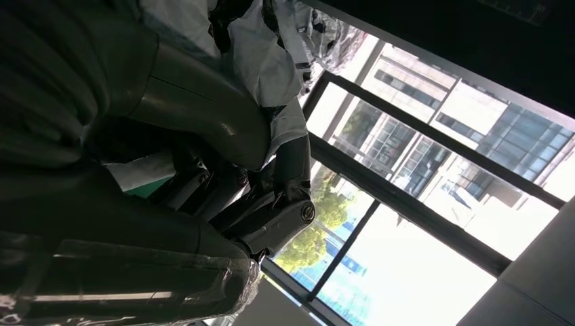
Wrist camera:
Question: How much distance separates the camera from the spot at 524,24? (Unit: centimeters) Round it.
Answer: 26 cm

